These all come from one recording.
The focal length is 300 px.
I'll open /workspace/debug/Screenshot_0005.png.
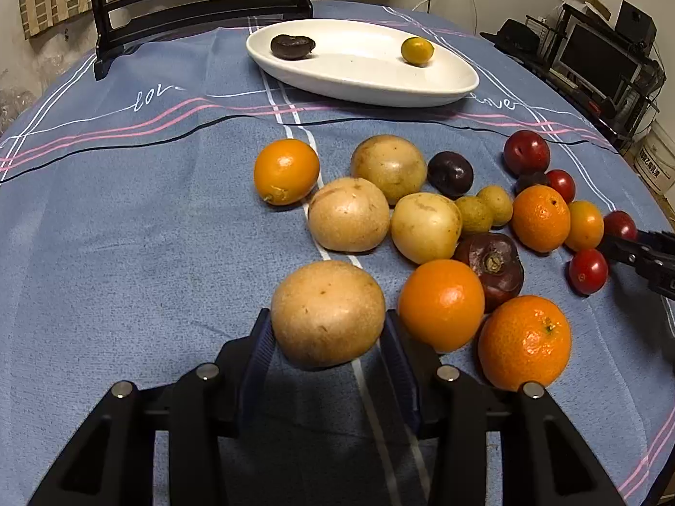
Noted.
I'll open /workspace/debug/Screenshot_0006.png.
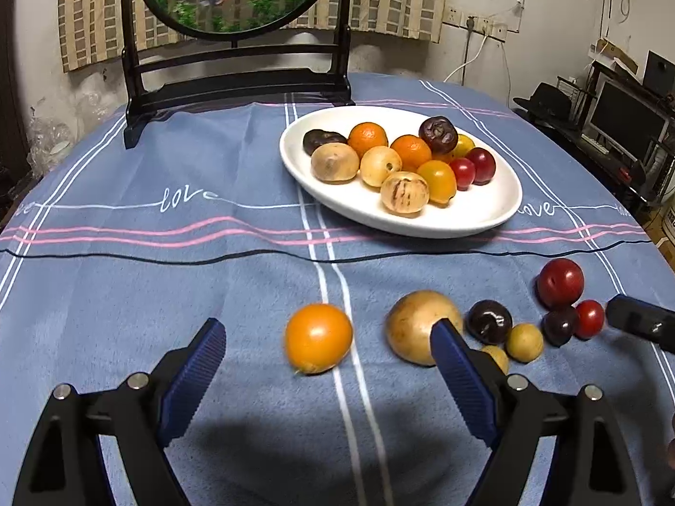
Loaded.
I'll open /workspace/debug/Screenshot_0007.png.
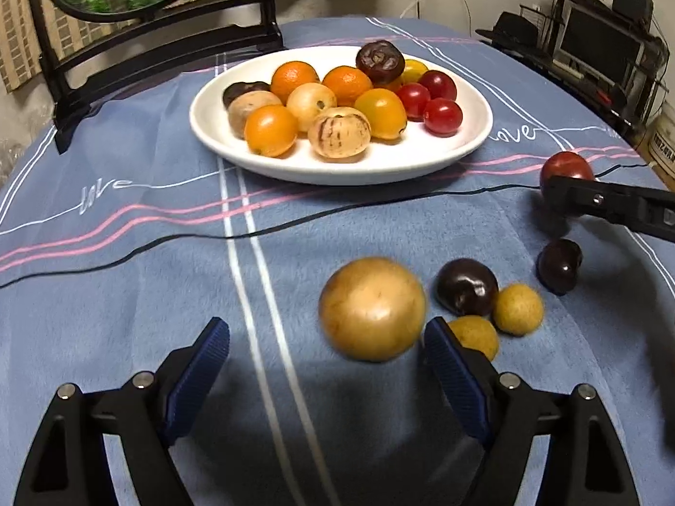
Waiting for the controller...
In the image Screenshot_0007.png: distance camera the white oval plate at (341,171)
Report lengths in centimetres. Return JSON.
{"estimate_cm": 14.8}
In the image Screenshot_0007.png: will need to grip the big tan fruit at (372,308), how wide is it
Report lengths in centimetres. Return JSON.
{"estimate_cm": 4.4}
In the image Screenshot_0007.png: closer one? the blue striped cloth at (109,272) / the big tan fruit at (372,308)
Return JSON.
{"estimate": "big tan fruit"}
